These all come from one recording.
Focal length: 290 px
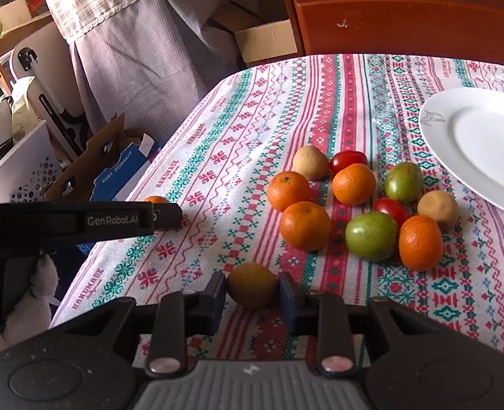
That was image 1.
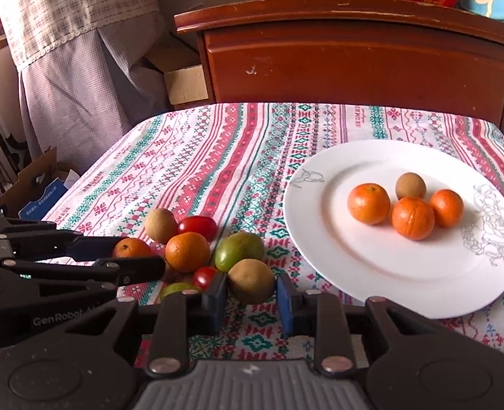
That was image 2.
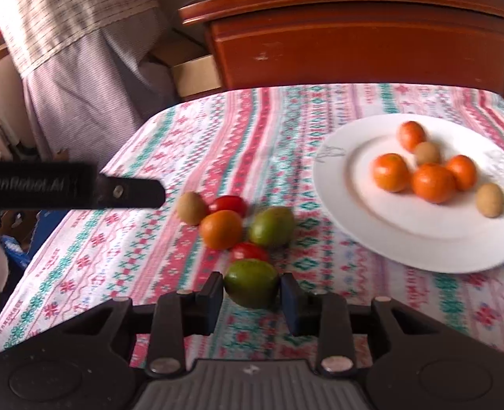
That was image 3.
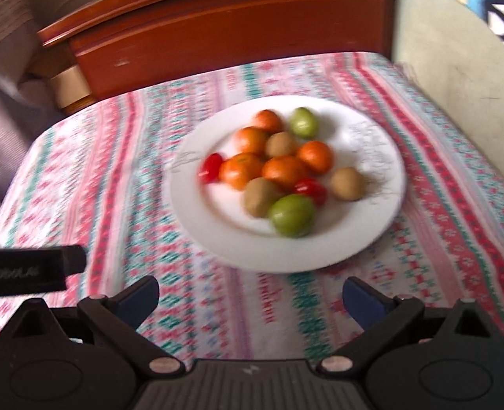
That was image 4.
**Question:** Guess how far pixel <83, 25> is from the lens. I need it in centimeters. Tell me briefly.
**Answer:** Somewhere near 27.3 cm.

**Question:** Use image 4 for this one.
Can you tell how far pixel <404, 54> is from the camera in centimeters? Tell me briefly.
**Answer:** Roughly 33.8 cm from the viewpoint.

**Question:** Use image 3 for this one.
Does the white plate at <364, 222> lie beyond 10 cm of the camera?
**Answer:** yes

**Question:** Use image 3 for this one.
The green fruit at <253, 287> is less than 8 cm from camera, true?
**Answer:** no

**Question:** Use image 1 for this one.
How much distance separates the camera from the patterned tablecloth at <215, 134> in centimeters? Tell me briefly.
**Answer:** Close to 32.7 cm.

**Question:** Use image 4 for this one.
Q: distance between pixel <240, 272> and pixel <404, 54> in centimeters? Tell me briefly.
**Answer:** I get 37.4 cm.

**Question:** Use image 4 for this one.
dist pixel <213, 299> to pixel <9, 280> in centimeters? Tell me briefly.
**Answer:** I'd say 13.2 cm.

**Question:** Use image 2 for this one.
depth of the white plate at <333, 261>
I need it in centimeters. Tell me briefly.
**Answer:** 18.1 cm, roughly.

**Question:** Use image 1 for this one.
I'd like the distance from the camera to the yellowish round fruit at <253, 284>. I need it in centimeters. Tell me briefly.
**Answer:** 13.4 cm, roughly.

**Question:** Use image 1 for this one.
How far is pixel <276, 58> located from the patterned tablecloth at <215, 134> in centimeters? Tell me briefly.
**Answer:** approx 30.0 cm

